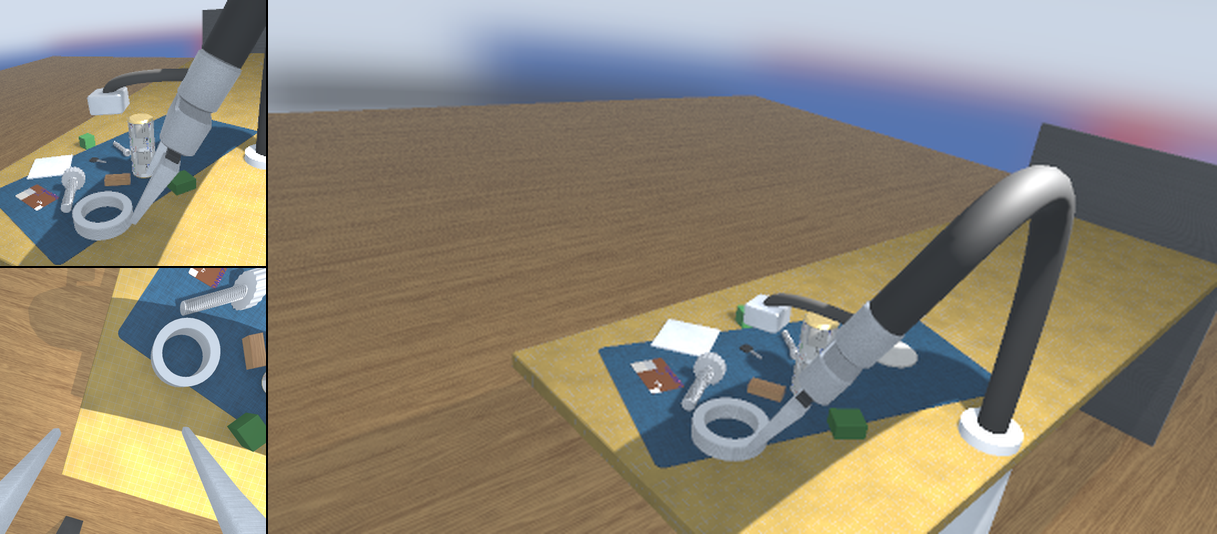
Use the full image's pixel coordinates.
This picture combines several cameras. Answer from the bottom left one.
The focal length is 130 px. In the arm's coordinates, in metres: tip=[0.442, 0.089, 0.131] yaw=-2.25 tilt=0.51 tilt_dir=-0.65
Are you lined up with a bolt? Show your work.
Bolt: pixel (240, 293)
Spot straight below the gripper: (128, 411)
Offset right in the picture ≈ 0.170 m
Offset up in the picture ≈ 0.178 m
Picture right, in the arm's axes = (cos(yaw), sin(yaw)) = (cos(-2.25), sin(-2.25)) = (-0.628, -0.778)
Picture up, in the arm's axes = (-sin(yaw), cos(yaw)) = (0.778, -0.628)
Move = offset right × picture right + offset up × picture up = 0.170 × (-0.628, -0.778) + 0.178 × (0.778, -0.628) = (0.032, -0.244) m
Goal = tip + move = (0.442, 0.089) + (0.032, -0.244) = (0.474, -0.155) m
Length of the move = √(0.032² + (-0.244)²) = 0.246 m
Lined up (within 0.02 m)? 0.246 ≥ 0.02, so no
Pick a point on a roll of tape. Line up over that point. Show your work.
Roll of tape: pixel (201, 337)
Spot straight below the gripper: (128, 411)
Offset right in the picture ≈ 0.121 m
Offset up in the picture ≈ 0.122 m
Picture right, in the arm's axes = (cos(yaw), sin(yaw)) = (cos(-2.25), sin(-2.25)) = (-0.628, -0.778)
Picture up, in the arm's axes = (-sin(yaw), cos(yaw)) = (0.778, -0.628)
Move = offset right × picture right + offset up × picture up = 0.121 × (-0.628, -0.778) + 0.122 × (0.778, -0.628) = (0.019, -0.171) m
Goal = tip + move = (0.442, 0.089) + (0.019, -0.171) = (0.461, -0.082) m
Length of the move = √(0.019² + (-0.171)²) = 0.172 m
Lined up already (within 0.02 m)? 0.172 ≥ 0.02, so no
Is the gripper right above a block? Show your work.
Block: pixel (249, 431)
Spot straight below the gripper: (128, 411)
Offset right in the picture ≈ 0.197 m
Offset up in the picture ≈ -0.030 m
Picture right, in the arm's axes = (cos(yaw), sin(yaw)) = (cos(-2.25), sin(-2.25)) = (-0.628, -0.778)
Picture up, in the arm's axes = (-sin(yaw), cos(yaw)) = (0.778, -0.628)
Move = offset right × picture right + offset up × picture up = 0.197 × (-0.628, -0.778) + (-0.030) × (0.778, -0.628) = (-0.147, -0.134) m
Goal = tip + move = (0.442, 0.089) + (-0.147, -0.134) = (0.295, -0.045) m
Length of the move = √((-0.147)² + (-0.134)²) = 0.199 m
Lined up (within 0.02 m)? 0.199 ≥ 0.02, so no
